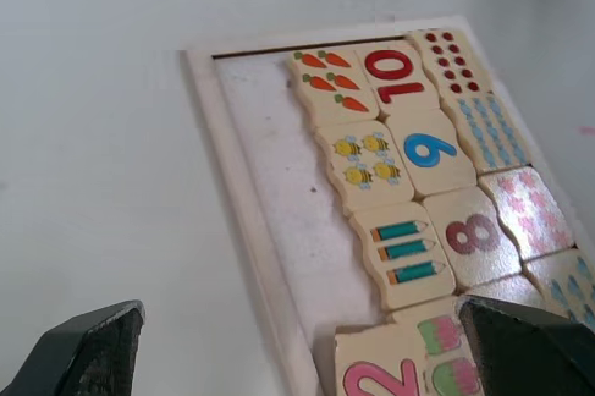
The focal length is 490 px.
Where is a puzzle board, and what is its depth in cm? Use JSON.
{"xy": [315, 289], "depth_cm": 15.8}
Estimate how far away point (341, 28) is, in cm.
20.5
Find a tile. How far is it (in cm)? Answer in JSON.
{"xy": [481, 253], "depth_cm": 16.9}
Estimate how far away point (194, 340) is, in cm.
14.7
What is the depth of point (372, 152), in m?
0.177
